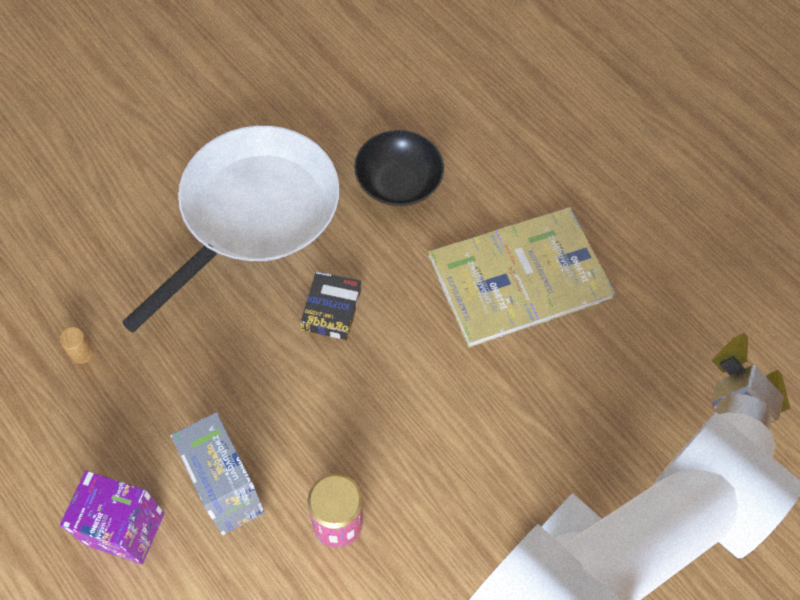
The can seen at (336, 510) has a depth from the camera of 112cm.
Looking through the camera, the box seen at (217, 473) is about 110cm away.
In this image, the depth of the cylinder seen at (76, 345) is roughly 128cm.
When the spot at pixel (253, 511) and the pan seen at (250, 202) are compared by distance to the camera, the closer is the spot at pixel (253, 511).
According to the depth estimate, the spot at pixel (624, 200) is 147cm from the camera.
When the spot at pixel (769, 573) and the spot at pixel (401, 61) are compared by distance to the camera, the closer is the spot at pixel (769, 573).
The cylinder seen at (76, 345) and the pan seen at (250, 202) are 34cm apart.
